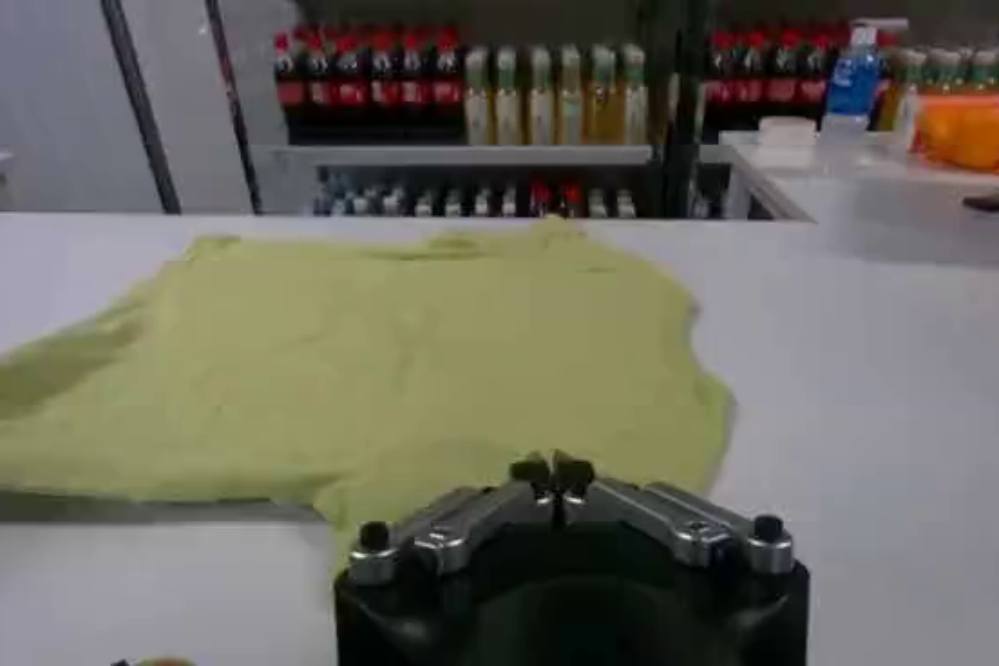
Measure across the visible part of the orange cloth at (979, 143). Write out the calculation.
Actual size ≈ 9.9 cm
Opposite edges: (977, 169), (983, 108)
Size in pixels = √((983 - 977)² + (169 - 108)²) = 61 px
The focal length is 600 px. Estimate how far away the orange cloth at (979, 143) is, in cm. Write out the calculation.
Distance = focal length × actual size / size in pixels = 600 × 9.9 / 61 = 97.4 cm
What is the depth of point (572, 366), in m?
0.442
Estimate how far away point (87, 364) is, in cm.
43.8
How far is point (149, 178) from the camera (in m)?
2.032
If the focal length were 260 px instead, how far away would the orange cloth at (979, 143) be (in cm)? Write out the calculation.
Distance = focal length × actual size / size in pixels = 260 × 9.9 / 61 = 42.2 cm
